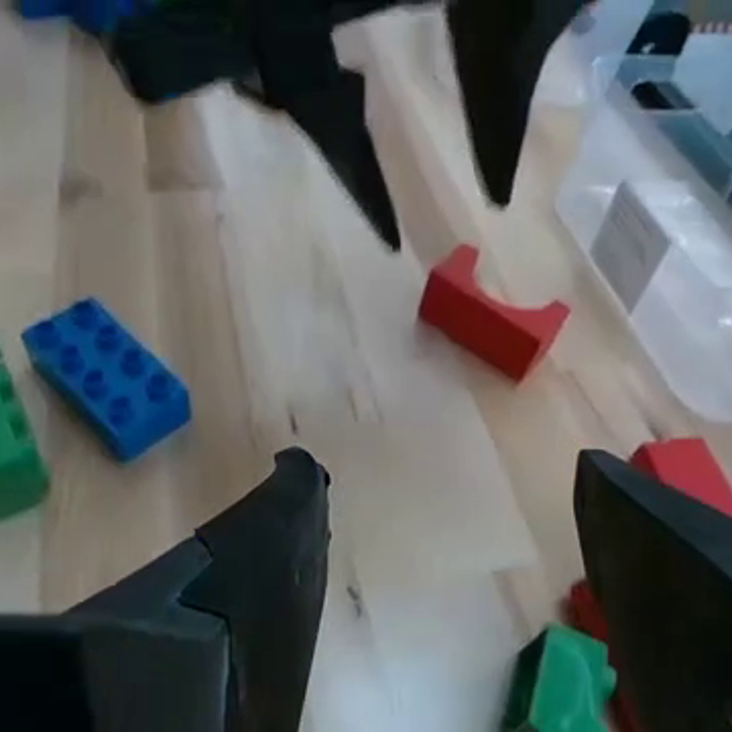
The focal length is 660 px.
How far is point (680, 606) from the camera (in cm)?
7.3
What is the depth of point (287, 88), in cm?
18.7
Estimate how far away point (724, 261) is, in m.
0.388
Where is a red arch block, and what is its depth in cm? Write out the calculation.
Pixel: (493, 312)
Edges: (430, 270), (548, 349)
Apparent size = √((548 − 430)² + (349 − 270)²) = 142 px
True size ≈ 6.4 cm
Distance = focal length × true size / apparent size = 660 × 6.4 / 142 = 29.7 cm
